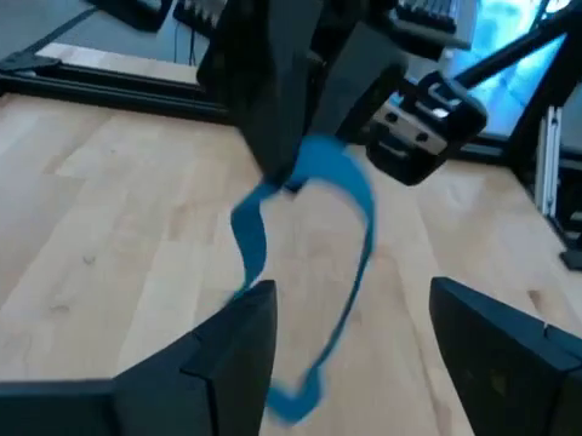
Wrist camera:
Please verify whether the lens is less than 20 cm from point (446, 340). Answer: Yes.
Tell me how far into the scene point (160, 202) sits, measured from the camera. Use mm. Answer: 412 mm.
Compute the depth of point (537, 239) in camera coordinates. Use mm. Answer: 463 mm.
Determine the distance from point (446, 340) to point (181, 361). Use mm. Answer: 62 mm.
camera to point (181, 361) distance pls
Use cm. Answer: 6 cm.
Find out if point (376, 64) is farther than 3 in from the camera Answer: Yes.
